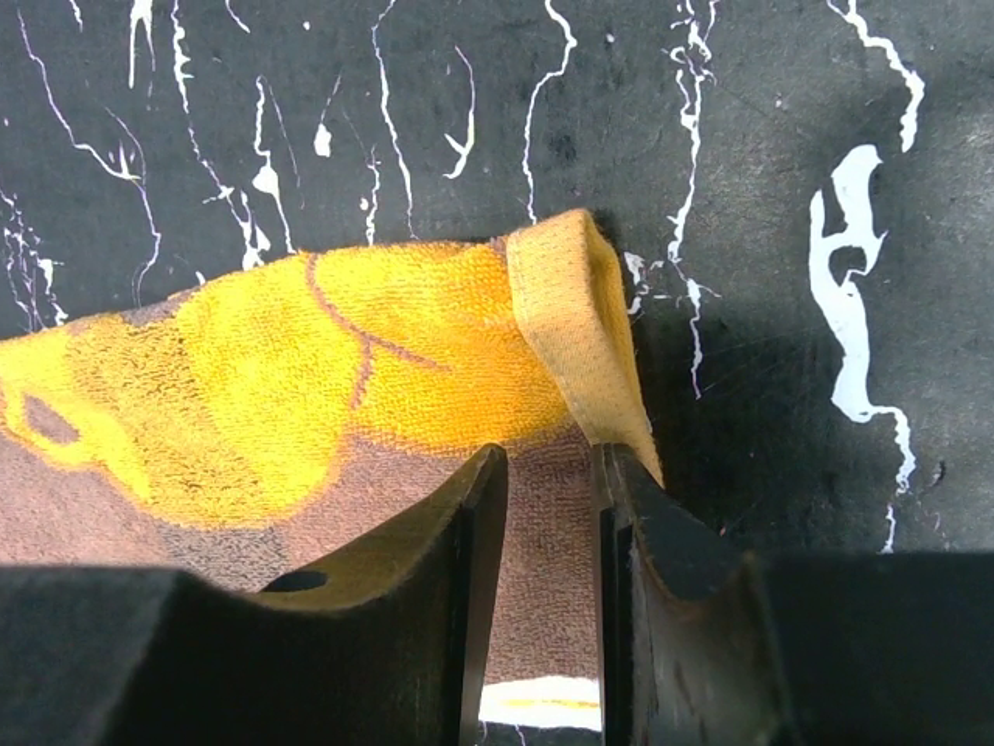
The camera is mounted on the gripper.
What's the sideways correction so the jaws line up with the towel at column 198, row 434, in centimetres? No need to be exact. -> left by 10 cm
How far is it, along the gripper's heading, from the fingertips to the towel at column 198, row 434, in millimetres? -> 29 mm
